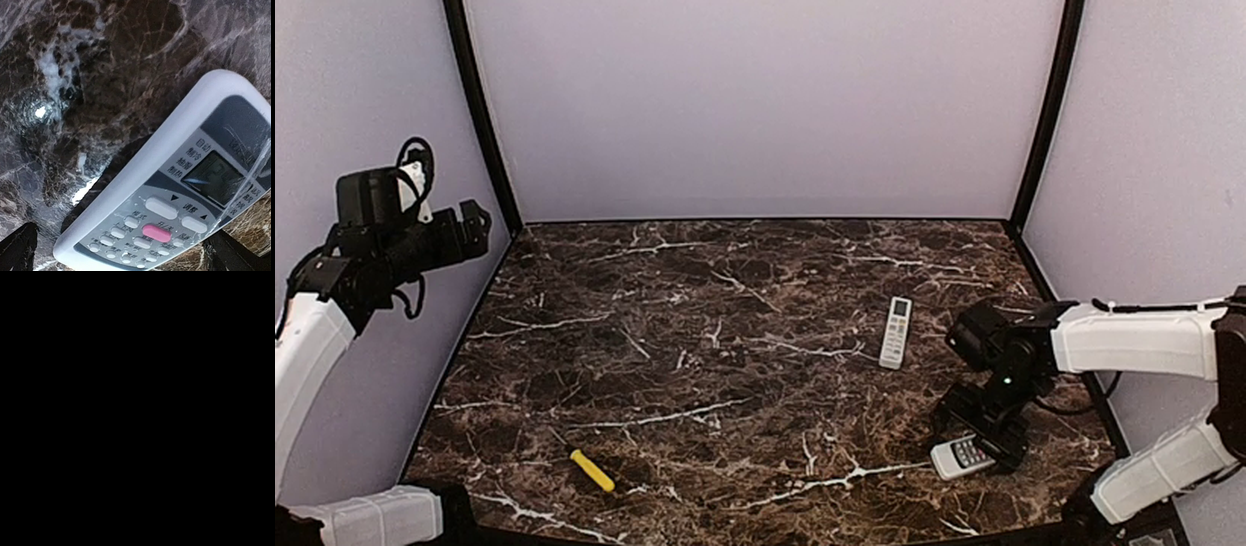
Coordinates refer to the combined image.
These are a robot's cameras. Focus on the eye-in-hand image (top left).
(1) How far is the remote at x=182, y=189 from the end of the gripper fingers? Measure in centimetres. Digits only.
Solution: 4.9
